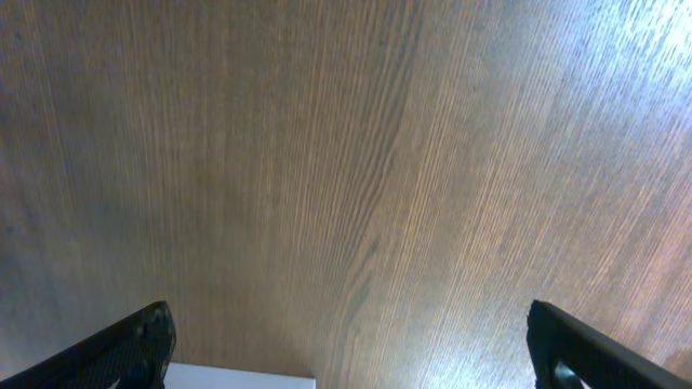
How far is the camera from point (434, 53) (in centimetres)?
23.7

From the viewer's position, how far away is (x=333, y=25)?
0.777 ft

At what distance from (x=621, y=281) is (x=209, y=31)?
374 millimetres

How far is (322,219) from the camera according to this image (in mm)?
292

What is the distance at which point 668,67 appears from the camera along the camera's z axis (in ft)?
0.74

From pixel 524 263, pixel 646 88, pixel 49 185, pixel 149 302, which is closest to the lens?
pixel 646 88

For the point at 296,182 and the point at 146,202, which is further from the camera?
the point at 146,202

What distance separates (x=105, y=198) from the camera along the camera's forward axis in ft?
1.01

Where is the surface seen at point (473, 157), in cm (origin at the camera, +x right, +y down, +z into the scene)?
(9.7, -2.7, 26.0)

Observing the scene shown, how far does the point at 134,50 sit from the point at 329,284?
242 mm

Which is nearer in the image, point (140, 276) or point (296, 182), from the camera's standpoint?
point (296, 182)

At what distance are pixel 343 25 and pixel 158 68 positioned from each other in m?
0.14

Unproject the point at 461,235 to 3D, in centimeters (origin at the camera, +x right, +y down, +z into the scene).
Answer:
(9.6, 3.4, 28.4)

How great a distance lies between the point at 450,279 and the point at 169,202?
0.25m

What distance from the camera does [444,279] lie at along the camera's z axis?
30.0cm

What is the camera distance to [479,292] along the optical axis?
0.30 meters

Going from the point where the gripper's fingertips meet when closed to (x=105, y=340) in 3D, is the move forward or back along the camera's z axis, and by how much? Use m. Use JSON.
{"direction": "back", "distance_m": 0.024}

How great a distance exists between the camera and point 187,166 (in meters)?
0.29

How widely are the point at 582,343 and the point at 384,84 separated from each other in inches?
8.12

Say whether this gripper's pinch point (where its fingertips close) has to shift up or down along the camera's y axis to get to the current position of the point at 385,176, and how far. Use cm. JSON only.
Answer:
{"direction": "up", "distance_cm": 4.8}

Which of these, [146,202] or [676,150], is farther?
[146,202]

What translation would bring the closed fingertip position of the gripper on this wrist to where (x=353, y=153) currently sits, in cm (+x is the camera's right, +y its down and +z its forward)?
(0.8, -6.5, 17.3)

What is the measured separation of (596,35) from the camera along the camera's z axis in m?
0.22

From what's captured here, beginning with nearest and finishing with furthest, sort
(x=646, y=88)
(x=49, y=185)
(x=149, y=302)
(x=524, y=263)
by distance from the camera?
(x=646, y=88) → (x=524, y=263) → (x=49, y=185) → (x=149, y=302)

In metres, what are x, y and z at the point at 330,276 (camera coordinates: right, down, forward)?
(-0.011, 0.074, 0.312)

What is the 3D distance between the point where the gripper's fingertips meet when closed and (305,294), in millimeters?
237

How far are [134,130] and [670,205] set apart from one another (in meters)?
0.42
